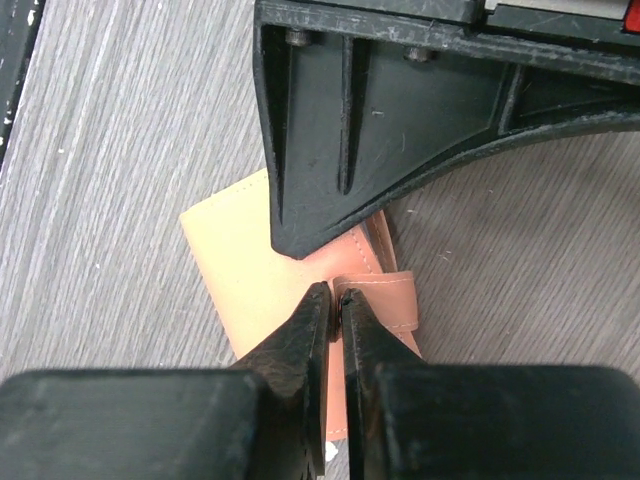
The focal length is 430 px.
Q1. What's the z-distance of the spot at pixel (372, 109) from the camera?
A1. 4.6in

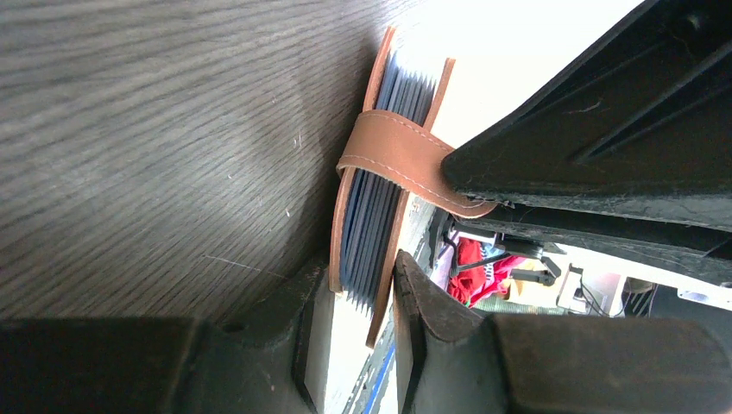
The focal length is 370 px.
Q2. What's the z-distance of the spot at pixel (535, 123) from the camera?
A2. 4.2in

